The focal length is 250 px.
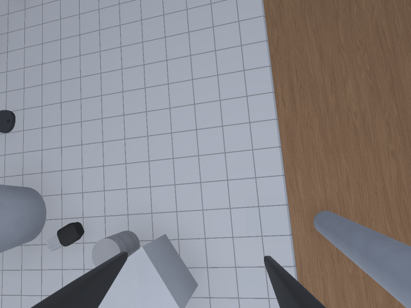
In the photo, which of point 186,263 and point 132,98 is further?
point 132,98

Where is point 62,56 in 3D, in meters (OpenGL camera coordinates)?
(-0.153, 0.105, -0.266)

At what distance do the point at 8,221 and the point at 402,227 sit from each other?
1121 millimetres

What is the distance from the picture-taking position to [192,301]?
0.209 meters

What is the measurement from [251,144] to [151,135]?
9.3 centimetres

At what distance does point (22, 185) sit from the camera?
259 millimetres

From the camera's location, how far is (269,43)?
1061mm

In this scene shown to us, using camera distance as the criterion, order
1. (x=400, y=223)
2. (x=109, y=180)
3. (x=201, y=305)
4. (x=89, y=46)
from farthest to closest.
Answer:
(x=400, y=223)
(x=89, y=46)
(x=109, y=180)
(x=201, y=305)

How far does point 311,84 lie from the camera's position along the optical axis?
1.004 metres

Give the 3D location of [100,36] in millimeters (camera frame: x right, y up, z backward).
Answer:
(-109, 123, -258)

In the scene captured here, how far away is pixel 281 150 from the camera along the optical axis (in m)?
0.208

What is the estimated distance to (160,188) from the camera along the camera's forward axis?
226 mm

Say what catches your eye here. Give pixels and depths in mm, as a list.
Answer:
- block (152, 279): 172 mm
- plug (65, 236): 226 mm
- cylinder (114, 246): 195 mm

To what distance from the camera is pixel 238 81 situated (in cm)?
22.1

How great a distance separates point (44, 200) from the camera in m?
0.251

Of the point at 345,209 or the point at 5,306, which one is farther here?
the point at 345,209

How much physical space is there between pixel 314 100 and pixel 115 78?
3.041ft

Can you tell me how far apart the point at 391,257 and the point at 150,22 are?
49.9cm
